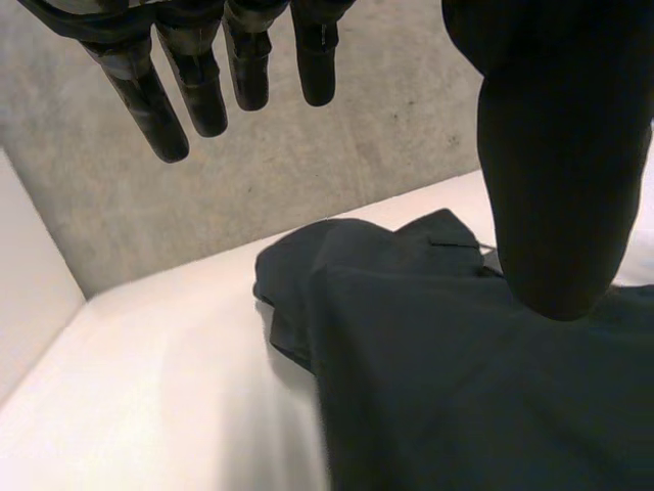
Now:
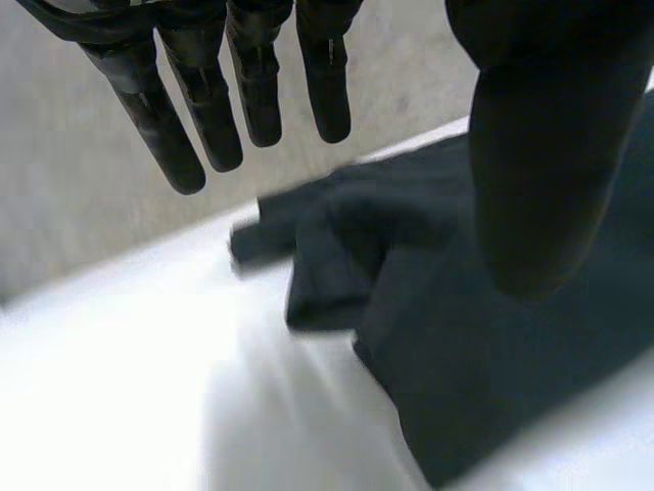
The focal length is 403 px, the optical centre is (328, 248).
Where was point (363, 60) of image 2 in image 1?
[470, 126]
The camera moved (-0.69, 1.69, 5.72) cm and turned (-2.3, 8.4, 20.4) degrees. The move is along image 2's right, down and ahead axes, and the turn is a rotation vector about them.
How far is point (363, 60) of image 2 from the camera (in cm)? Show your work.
Same point in image 1: (470, 126)
Lens distortion: small
Without the rotation = (470, 126) rotated by (2.3, -8.4, -20.4) degrees = (357, 81)
Shift in y = 81 − 60 = 21 px
Pixels from centre = 81 − 248 = -167 px
Depth = (focal length × move down − pixels from centre × move ahead) ÷ shift = (403 × 1.69 − (-167) × 5.72) ÷ 21 = (681.07 − (-955.24)) ÷ 21 = 1636.31 ÷ 21 = 77.9 cm
